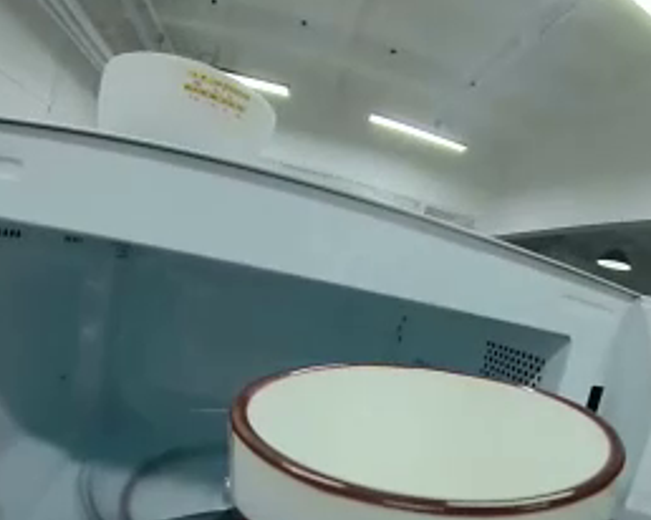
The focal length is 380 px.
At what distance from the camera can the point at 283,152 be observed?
18.019 ft

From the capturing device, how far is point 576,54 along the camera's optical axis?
315.0 centimetres

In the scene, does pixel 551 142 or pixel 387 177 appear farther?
pixel 387 177

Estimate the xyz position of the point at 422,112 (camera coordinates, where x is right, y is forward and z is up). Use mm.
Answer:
(1320, 5308, 2159)

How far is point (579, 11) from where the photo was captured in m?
2.65

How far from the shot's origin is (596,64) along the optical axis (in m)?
3.12

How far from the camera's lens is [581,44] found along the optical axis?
9.827 ft

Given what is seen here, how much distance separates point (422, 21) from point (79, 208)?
452.9 centimetres

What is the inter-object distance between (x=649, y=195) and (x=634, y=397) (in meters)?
3.68

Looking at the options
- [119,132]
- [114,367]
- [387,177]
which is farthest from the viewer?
[387,177]

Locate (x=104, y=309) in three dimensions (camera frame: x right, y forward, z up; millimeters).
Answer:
(-205, 341, -39)

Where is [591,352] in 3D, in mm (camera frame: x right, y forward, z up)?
(137, 162, -45)

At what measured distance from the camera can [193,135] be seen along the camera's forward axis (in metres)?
0.18

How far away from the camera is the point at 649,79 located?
2.73m

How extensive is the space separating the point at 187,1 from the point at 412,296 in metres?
5.50

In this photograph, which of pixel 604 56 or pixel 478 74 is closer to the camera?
pixel 604 56

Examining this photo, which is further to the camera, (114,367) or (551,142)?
(551,142)

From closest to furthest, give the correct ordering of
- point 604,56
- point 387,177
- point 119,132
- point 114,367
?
1. point 119,132
2. point 114,367
3. point 604,56
4. point 387,177

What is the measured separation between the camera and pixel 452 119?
17.153ft

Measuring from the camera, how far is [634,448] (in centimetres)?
14.3

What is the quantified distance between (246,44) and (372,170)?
237.8cm

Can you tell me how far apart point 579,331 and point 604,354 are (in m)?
0.03

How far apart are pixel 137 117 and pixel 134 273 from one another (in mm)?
239
